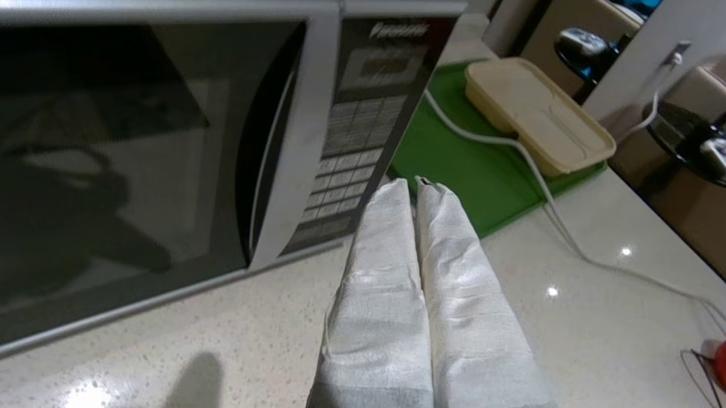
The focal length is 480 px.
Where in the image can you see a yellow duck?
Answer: I'd need a view that shows the yellow duck, and this one doesn't.
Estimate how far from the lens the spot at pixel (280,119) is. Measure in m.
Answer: 0.288 m
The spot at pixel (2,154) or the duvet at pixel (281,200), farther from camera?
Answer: I can't tell, because I don't see any duvet.
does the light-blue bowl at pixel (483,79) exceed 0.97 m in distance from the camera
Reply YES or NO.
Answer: The camera can't see the light-blue bowl from here.
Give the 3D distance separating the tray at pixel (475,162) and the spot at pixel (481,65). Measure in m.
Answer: 0.221 m
